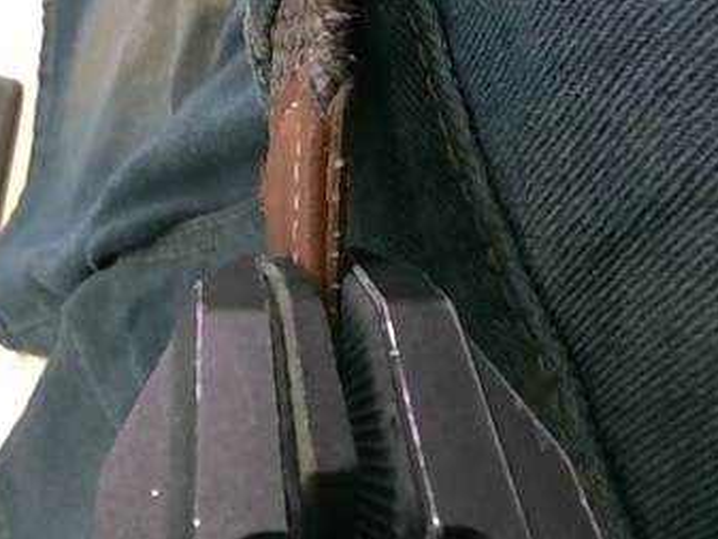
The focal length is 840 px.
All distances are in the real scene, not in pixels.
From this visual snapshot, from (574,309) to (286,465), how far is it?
0.136ft

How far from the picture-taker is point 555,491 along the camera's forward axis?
6.5 cm

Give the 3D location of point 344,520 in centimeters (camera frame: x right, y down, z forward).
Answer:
(-0.1, 1.9, 6.3)

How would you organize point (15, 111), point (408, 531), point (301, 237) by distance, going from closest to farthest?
point (408, 531) < point (301, 237) < point (15, 111)

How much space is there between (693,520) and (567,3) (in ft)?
0.170

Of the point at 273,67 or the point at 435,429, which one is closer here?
the point at 435,429

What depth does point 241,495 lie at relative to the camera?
0.059 metres

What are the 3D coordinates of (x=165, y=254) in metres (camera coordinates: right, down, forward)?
(-0.047, -0.004, 0.201)

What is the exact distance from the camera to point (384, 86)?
0.105 meters

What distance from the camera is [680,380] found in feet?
0.272

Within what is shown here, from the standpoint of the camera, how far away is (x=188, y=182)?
19.1 centimetres

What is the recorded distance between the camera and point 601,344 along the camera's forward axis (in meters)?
0.089

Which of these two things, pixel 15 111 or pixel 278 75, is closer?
pixel 278 75

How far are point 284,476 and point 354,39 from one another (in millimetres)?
56

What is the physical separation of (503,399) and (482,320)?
3.1 cm

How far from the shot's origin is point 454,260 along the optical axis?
0.340 feet

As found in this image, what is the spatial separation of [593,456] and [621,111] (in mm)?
35

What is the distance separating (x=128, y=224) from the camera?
211mm

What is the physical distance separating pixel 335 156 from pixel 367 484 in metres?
0.033

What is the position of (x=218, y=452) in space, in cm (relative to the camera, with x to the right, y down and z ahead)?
(-1.0, 1.3, 6.1)

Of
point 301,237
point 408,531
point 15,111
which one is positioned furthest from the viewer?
point 15,111

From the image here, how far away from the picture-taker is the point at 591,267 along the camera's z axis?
0.292 feet

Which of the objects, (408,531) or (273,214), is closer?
(408,531)
